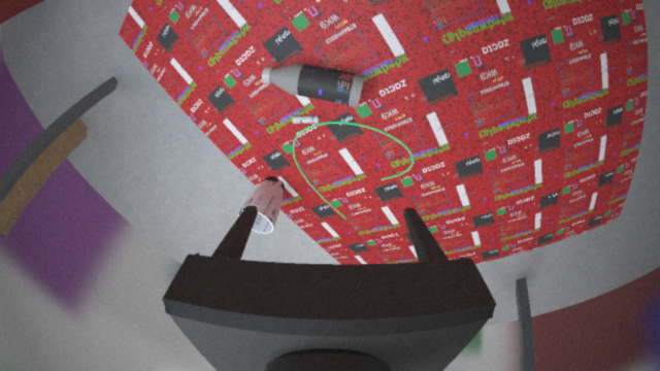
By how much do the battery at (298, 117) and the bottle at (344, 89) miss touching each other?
5 cm.
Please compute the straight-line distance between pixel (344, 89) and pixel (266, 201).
30 cm.
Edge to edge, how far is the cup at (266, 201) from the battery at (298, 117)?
17 cm.
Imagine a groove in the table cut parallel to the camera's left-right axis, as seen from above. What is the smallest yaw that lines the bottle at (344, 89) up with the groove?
7 degrees.
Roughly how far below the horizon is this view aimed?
43 degrees.
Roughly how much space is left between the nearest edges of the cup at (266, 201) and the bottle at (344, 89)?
24 cm.
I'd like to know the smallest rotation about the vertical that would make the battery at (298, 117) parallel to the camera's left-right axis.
7 degrees.
